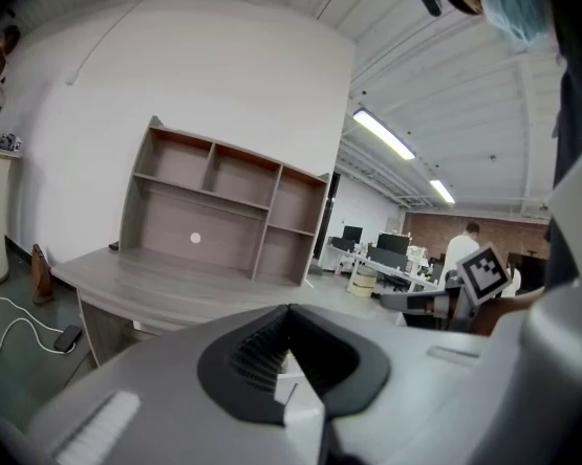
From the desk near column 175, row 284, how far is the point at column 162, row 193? around 0.44 m
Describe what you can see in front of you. I see black gripper fingers in the foreground, a wooden desk with shelves by a white wall, and an open office with desks, monitors and people to the right.
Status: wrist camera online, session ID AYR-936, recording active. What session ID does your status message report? The session ID is AYR-936.
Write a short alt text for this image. A wide-angle gripper view of an office with a grey wooden desk and hutch against a white wall.
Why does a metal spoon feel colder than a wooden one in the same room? Metal conducts heat away from your hand faster than wood does.
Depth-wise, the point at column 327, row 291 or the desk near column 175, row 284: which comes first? the desk near column 175, row 284
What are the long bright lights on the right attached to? The ceiling
